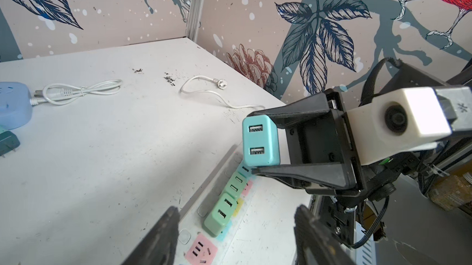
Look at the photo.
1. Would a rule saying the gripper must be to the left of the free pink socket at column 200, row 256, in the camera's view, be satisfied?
No
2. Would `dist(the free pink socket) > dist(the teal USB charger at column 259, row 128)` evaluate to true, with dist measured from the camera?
Yes
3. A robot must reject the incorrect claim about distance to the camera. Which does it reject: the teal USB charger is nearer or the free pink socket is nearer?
The free pink socket is nearer
